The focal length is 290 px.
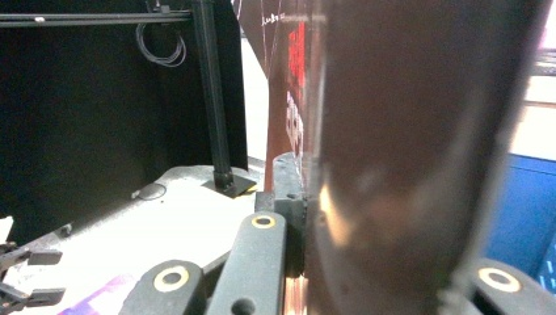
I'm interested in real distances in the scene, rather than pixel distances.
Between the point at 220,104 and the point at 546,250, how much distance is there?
1.569 metres

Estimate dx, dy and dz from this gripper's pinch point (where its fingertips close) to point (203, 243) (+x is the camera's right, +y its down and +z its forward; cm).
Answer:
(-15.4, 16.4, 45.1)

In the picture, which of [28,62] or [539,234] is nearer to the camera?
[539,234]

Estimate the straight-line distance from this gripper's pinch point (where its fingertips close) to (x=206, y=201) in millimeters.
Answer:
618

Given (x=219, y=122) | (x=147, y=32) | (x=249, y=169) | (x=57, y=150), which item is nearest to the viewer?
(x=57, y=150)

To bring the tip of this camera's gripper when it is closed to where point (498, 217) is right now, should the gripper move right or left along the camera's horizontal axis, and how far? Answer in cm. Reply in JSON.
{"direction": "right", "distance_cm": 20.9}

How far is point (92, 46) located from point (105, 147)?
48.5 cm

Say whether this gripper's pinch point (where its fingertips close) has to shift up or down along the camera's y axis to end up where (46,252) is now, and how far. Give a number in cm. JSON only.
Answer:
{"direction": "down", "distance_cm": 14.4}

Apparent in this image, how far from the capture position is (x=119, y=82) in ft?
4.614

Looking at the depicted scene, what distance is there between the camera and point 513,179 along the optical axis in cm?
25.9

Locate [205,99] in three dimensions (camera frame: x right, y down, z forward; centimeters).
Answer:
(-41.5, -33.6, 164.9)

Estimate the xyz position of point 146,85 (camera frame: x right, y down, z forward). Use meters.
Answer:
(-0.703, -0.383, 1.527)

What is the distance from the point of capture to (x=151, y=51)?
1.477 meters

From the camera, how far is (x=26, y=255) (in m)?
0.421

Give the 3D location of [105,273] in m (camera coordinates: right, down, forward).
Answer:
(-0.306, 0.208, 0.504)

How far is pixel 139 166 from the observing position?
5.405ft

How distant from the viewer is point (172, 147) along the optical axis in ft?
5.907

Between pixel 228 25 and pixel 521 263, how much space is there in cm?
151.1

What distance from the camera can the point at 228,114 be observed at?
1707 mm

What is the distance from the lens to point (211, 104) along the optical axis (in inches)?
64.92

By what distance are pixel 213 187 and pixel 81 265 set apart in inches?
53.57

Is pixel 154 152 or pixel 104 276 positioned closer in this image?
pixel 104 276

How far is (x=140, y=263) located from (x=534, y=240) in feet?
1.867

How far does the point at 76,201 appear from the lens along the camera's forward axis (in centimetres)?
140.5

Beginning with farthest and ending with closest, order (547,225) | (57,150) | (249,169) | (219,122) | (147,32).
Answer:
(249,169) → (219,122) → (147,32) → (57,150) → (547,225)

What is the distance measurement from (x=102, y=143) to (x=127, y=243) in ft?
3.489

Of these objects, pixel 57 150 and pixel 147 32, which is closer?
pixel 57 150
